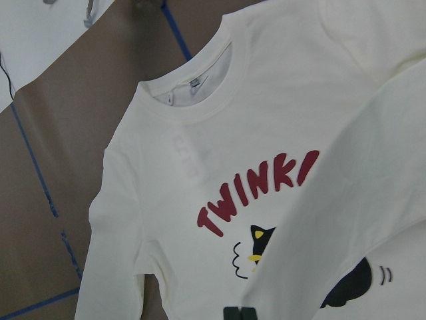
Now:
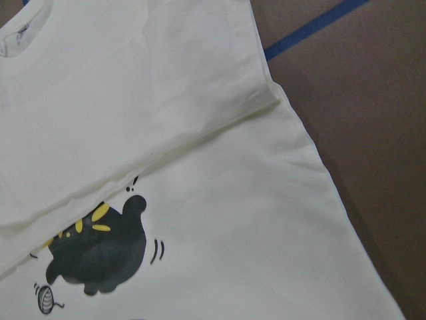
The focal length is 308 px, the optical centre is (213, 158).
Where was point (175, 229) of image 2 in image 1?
[402, 260]
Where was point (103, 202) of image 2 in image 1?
hidden
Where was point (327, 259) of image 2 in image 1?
out of view
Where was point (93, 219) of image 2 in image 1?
hidden
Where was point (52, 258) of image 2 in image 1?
hidden
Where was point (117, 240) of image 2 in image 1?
hidden
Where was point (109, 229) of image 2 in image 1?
hidden
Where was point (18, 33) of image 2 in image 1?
[190, 85]
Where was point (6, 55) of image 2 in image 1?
[175, 105]
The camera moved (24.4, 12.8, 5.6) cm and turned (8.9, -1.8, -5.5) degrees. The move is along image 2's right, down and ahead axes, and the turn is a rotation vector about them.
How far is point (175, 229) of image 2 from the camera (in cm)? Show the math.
Match in image 1: (402, 260)
Lens distortion: small
With the camera's turn undone = (402, 260) rotated by (-8.9, 1.8, 5.5) degrees = (416, 340)
Parallax in x = 416 - 175 = 241 px
Pixels from centre = 416 - 213 = 203 px
Depth = (focal length * move right - pixels from centre * move ahead) / parallax = (308 * 24.4 - 203 * 5.6) / 241 = (7515.2 - 1136.8) / 241 = 6378.4 / 241 = 26.5 cm
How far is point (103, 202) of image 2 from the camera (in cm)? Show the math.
Match in image 1: hidden, so can't triangulate
Depth ~ 30.5 cm
